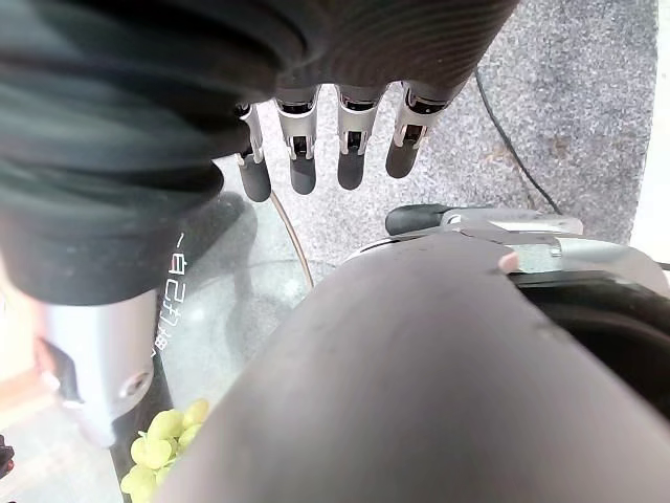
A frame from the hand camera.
the camera and the spot at pixel 111,250 more than 110 millimeters apart? (yes/no)
No
how much further is the spot at pixel 324,260 than the spot at pixel 540,441 from the cam
Roughly 654 millimeters
depth from camera for the spot at pixel 512,149
Roughly 612 millimeters
Now determine: the spot at pixel 120,191 or the spot at pixel 47,278, which is farther from the camera?
The spot at pixel 47,278
what depth is the spot at pixel 488,366 at
Roughly 98 millimeters
Distance between the spot at pixel 47,278 and the spot at pixel 324,260 please
Roughly 659 millimeters
What's the straight distance from the spot at pixel 488,366 over to the spot at pixel 120,191?
Roughly 102 millimeters
